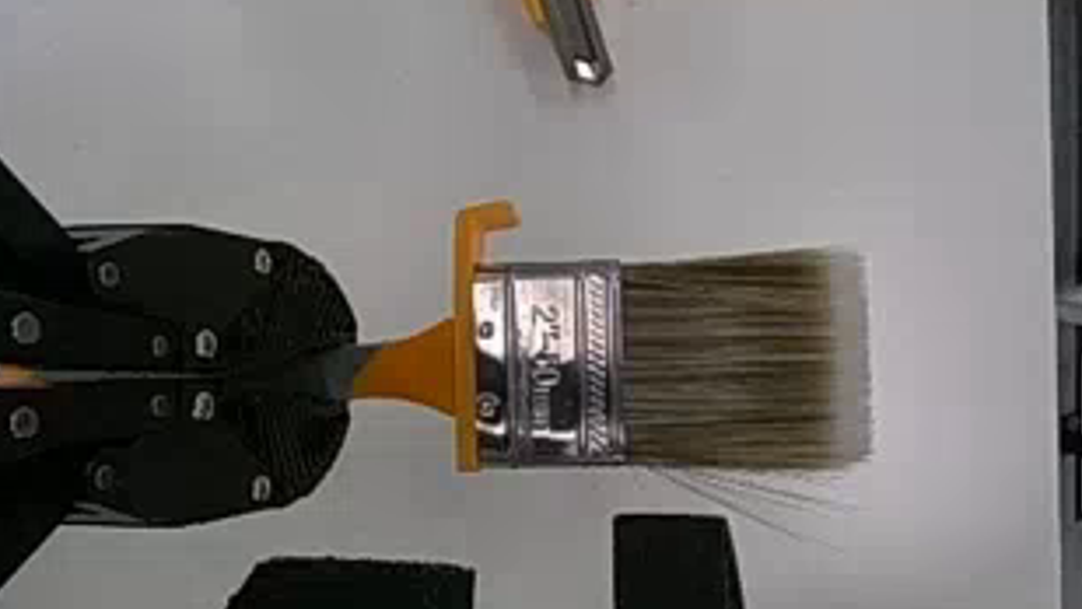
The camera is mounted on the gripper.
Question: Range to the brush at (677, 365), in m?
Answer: 0.179 m.

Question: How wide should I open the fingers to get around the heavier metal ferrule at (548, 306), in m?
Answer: 0.033 m.

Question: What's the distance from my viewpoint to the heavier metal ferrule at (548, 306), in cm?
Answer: 18.1 cm.

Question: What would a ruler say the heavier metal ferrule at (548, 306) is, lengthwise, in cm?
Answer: 4.8 cm.

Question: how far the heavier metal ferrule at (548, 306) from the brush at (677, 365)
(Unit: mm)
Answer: 34 mm.

